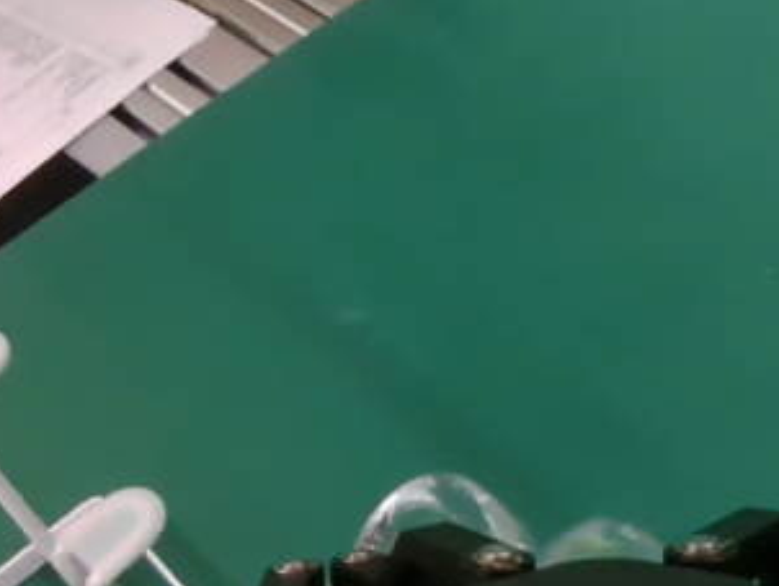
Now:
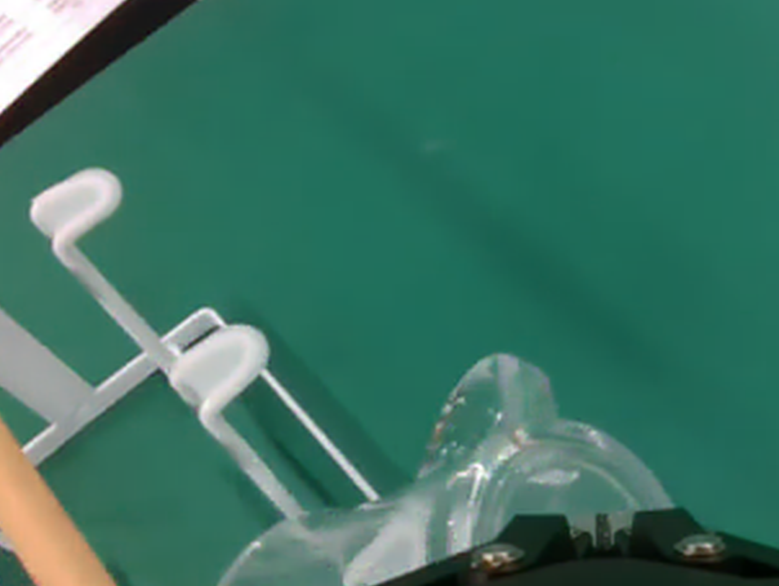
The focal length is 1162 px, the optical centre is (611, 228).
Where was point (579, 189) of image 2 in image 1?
[498, 352]
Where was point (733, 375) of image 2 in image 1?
[667, 538]
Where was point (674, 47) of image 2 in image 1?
[590, 209]
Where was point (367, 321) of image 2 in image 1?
[275, 500]
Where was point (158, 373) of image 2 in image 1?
[44, 566]
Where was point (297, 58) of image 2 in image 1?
[203, 231]
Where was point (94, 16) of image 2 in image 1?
out of view
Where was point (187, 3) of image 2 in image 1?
[86, 182]
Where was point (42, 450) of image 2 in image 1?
out of view
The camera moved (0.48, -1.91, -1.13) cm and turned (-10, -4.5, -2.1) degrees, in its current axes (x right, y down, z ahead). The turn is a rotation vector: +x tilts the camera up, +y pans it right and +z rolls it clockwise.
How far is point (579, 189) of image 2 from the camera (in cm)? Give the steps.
Same point in image 1: (498, 352)
Lens distortion: small
With the camera's turn undone = (498, 352) rotated by (10, 4.5, 2.1) degrees = (589, 146)
Shift in y = 146 - 189 = -43 px
Pixels from centre = 146 - 228 = -82 px
Depth = (focal length * move down - pixels from centre * move ahead) / shift = (1162 * (-1.91) - (-82) * (-1.13)) / (-43) = (-2219.42 - 92.66) / (-43) = -2312.08 / (-43) = 53.8 cm
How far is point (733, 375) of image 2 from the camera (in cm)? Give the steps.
Same point in image 1: (667, 538)
Lens distortion: small
With the camera's turn undone = (667, 538) rotated by (10, 4.5, 2.1) degrees = (749, 333)
Shift in y = 333 - 375 = -42 px
Pixels from centre = 333 - 228 = 105 px
Depth = (focal length * move down - pixels from centre * move ahead) / shift = (1162 * (-1.91) - 105 * (-1.13)) / (-42) = (-2219.42 - (-118.65)) / (-42) = -2100.77 / (-42) = 50.0 cm
